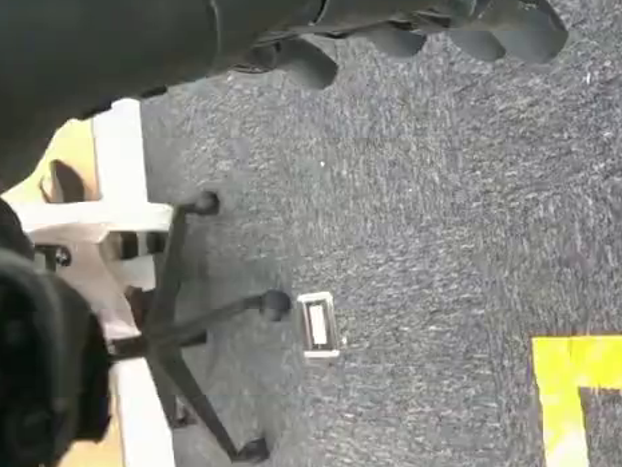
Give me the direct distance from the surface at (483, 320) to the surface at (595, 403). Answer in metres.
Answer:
That's roughly 0.113 m.
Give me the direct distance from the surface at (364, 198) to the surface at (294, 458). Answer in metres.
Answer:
That's roughly 0.310 m.
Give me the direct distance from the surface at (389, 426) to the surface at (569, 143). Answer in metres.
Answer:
That's roughly 0.308 m.
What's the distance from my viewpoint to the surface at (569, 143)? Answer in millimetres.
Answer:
Somewhere near 411 mm.
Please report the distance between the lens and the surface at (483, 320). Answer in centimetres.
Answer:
It's 46.6 cm away.
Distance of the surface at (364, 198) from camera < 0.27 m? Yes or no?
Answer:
No.
